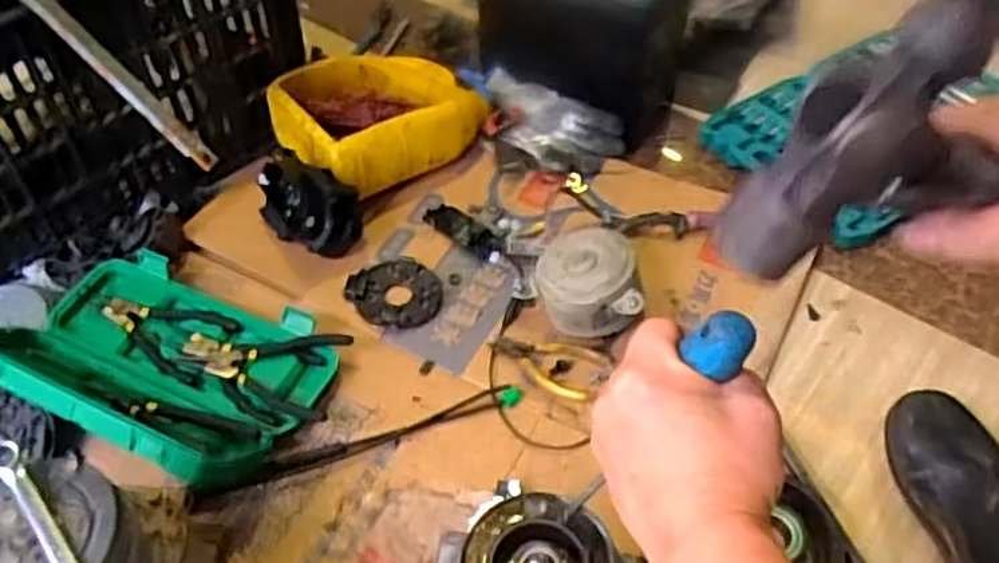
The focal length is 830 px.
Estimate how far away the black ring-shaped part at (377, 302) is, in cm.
86.2
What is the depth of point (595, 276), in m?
0.791
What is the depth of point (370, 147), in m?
0.941
